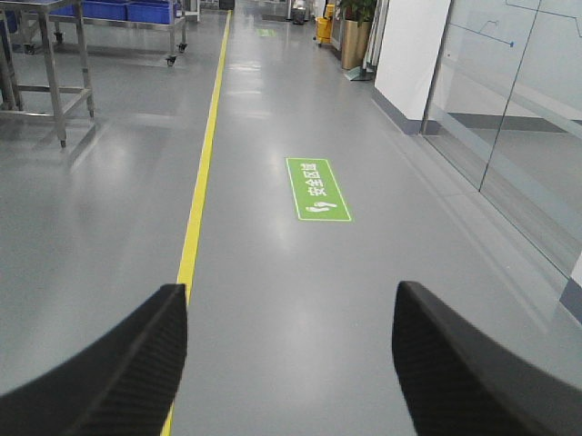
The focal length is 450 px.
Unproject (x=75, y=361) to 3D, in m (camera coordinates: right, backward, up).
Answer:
(-0.037, -0.077, -0.027)

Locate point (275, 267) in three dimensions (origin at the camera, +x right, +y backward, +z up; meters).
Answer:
(-0.060, -1.822, -0.261)

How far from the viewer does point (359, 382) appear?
1357 millimetres

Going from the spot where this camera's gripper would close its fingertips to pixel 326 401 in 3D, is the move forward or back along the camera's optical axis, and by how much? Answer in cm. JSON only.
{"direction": "forward", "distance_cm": 116.4}

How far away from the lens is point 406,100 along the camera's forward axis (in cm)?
350.3

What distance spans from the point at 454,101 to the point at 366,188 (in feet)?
3.338

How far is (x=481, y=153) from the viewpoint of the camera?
2.683m

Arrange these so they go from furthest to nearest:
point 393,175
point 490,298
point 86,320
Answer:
point 393,175 > point 490,298 > point 86,320

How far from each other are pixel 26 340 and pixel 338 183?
5.603ft

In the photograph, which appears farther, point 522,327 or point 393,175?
point 393,175

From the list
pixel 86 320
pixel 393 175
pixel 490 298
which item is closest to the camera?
pixel 86 320

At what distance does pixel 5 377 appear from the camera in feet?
4.136

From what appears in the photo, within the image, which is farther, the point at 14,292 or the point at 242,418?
the point at 14,292

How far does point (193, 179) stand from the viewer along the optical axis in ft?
8.080

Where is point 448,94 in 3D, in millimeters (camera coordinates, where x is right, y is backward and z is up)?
(1086, -3106, 755)

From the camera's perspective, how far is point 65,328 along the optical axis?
1.443 meters

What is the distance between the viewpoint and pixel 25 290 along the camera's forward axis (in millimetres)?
1582

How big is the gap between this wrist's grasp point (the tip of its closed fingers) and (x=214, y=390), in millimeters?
1287

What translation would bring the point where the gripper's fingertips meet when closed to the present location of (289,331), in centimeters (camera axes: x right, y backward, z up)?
(-0.4, -139.3, -40.1)

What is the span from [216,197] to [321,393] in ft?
4.067

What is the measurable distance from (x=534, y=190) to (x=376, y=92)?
7.317ft

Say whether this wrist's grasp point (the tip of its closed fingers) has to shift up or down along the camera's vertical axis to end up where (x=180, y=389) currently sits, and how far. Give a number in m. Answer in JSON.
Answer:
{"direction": "down", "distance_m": 0.498}

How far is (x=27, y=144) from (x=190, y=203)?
1.203m

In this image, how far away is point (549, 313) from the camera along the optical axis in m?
1.743

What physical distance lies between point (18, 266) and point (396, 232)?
5.265ft

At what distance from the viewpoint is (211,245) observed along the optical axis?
191.4cm

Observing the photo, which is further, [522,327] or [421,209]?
[421,209]
